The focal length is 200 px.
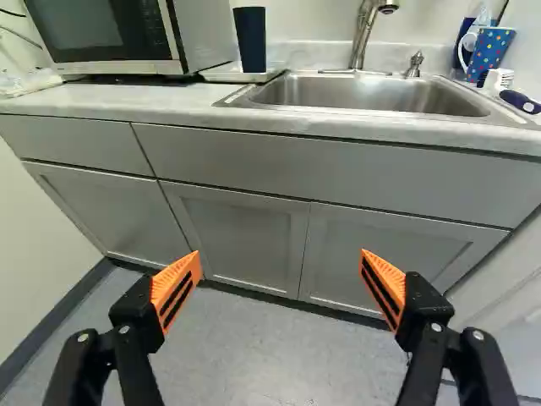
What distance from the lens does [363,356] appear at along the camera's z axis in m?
0.806

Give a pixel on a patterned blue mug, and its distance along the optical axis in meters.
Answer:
(489,52), 0.541 meters

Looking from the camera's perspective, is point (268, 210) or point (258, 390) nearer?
point (268, 210)

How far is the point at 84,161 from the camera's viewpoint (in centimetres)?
61.8

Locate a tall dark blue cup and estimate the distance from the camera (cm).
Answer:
(251,40), 54.5 cm

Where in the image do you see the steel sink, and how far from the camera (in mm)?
(363, 94), 716 mm

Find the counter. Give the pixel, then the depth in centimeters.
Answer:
(153, 99), 49.5 centimeters

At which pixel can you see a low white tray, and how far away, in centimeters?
(218,74), 60.0 centimeters

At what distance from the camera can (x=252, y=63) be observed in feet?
1.909

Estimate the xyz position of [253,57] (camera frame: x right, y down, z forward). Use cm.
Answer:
(-7.0, -43.5, 57.3)

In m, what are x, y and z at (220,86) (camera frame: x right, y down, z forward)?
(-0.163, -0.352, 0.572)

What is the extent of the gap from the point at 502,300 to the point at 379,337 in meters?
0.528

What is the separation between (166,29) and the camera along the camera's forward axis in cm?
50.5

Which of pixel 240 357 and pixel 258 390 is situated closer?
pixel 258 390

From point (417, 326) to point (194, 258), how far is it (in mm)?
161

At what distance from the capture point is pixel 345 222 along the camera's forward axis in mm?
528

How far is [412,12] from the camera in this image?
2.160 feet

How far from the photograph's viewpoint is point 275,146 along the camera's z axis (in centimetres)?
43.3

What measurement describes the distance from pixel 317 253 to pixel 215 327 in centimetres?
58.2

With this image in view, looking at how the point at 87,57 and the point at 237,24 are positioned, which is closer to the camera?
the point at 237,24

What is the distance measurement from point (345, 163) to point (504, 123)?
0.280 metres

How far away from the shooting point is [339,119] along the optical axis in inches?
14.75
